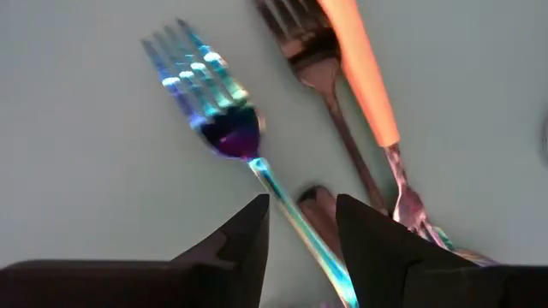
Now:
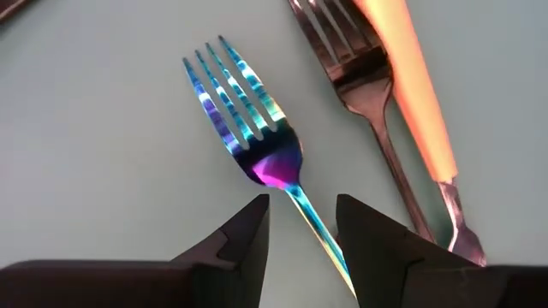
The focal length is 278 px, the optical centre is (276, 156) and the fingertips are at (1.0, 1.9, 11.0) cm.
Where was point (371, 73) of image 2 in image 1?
[322, 51]
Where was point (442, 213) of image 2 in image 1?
[387, 174]
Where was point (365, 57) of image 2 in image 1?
[316, 36]
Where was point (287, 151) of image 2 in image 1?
[248, 127]
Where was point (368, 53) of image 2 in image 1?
[319, 32]
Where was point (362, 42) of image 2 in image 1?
[313, 22]
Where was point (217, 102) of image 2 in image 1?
[181, 85]
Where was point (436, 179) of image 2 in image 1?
[381, 144]
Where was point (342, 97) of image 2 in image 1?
[296, 72]
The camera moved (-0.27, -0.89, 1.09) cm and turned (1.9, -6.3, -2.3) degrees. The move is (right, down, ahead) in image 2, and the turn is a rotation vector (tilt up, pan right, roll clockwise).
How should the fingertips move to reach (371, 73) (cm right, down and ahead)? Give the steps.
Same point in image 1: (322, 51)
Lens distortion: small
Corrected for the turn = (322, 51) rotated by (-1.9, 6.3, 2.3) degrees = (357, 61)
Parallax in x = 357 - 371 = -14 px
Pixels from centre = 357 - 276 = 81 px
Depth = (focal length * move right - pixels from centre * move ahead) / parallax = (278 * (-0.27) - 81 * 1.09) / (-14) = (-75.06 - 88.29) / (-14) = -163.35 / (-14) = 11.7 cm
Right of the camera = (x - centre x) * depth / focal length = (371 - 276) * 11.7 / 278 = 4.0 cm
Down from the camera = (y - centre y) * depth / focal length = (73 - 156) * 11.7 / 278 = -3.5 cm
Offset = (right, down, depth) - fingertips = (4.0, -3.5, 11.7) - (1.0, 1.9, 11.0) = (3.0, -5.4, 0.7) cm
Between the fingers? no
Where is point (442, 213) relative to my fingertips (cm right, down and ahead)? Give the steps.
Same point in image 1: (387, 174)
Lens distortion: small
Corrected for the turn = (387, 174) rotated by (-1.9, 6.3, 2.3) degrees = (424, 190)
Parallax in y = 190 - 213 = -23 px
Pixels from centre = 190 - 156 = 34 px
Depth = (focal length * move down - pixels from centre * move ahead) / parallax = (278 * (-0.89) - 34 * 1.09) / (-23) = (-247.42 - 37.06) / (-23) = -284.48 / (-23) = 12.4 cm
Right of the camera = (x - centre x) * depth / focal length = (442 - 276) * 12.4 / 278 = 7.4 cm
Down from the camera = (y - centre y) * depth / focal length = (213 - 156) * 12.4 / 278 = 2.5 cm
Offset = (right, down, depth) - fingertips = (7.4, 2.5, 12.4) - (1.0, 1.9, 11.0) = (6.4, 0.6, 1.4) cm
Between the fingers? no
